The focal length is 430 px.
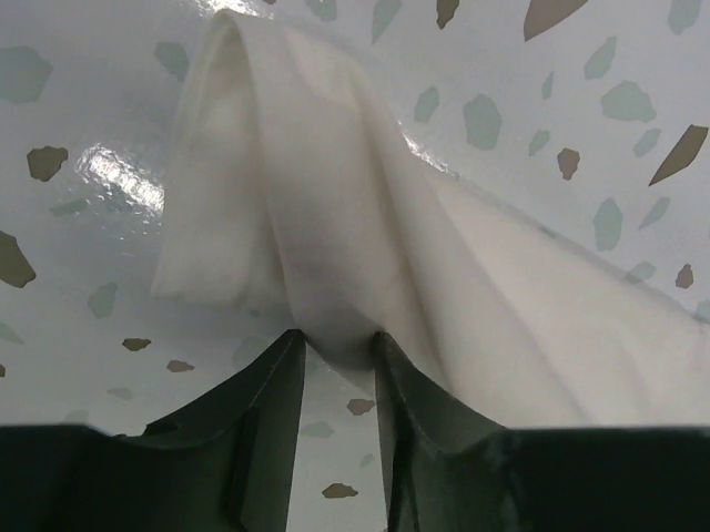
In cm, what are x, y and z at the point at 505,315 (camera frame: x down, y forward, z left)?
(1.7, 16.2, -5.4)

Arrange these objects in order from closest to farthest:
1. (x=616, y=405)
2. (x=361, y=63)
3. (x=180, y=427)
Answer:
(x=180, y=427) < (x=361, y=63) < (x=616, y=405)

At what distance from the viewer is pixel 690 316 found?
0.186m

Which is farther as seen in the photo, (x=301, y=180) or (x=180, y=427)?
(x=301, y=180)

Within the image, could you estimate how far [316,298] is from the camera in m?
0.151

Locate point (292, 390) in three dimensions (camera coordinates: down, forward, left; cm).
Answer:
(2.6, 9.2, 1.5)

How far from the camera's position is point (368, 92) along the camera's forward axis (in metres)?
0.130

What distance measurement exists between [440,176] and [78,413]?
0.151 metres

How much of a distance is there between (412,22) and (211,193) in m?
0.080

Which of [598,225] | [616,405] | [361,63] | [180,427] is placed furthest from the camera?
[616,405]

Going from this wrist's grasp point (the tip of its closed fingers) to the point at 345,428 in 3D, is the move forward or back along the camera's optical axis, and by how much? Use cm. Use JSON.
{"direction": "forward", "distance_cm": 2.3}

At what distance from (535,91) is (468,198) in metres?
0.041

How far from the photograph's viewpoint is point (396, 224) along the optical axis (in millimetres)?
146

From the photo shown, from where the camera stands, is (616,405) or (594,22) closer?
(594,22)

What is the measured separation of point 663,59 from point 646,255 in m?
0.071

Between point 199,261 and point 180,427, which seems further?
point 199,261

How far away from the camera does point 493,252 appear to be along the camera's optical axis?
154 millimetres

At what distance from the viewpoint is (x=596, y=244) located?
16.5 cm

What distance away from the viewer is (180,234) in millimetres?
137

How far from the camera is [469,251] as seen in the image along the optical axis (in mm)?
152

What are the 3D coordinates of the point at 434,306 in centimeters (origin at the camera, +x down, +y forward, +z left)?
(1.3, 15.5, -2.6)

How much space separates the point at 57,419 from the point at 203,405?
10.8cm

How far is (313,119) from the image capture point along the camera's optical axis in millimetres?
131

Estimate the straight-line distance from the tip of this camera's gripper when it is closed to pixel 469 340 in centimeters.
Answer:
5.0

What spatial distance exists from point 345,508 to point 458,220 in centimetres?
13.3

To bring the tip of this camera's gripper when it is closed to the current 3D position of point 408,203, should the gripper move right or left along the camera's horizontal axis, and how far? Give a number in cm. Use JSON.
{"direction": "right", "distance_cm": 2.3}

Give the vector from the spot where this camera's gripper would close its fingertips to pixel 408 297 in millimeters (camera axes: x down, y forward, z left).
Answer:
(-14, 8, -25)
